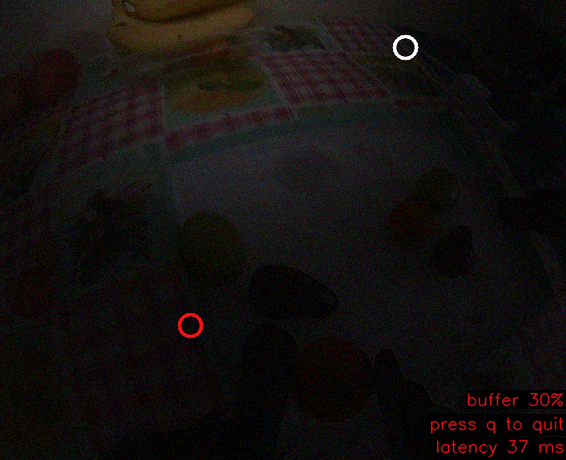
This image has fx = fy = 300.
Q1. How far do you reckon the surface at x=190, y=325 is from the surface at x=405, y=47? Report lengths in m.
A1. Estimated: 0.506 m.

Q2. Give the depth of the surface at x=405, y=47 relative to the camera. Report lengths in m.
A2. 0.407 m or so.

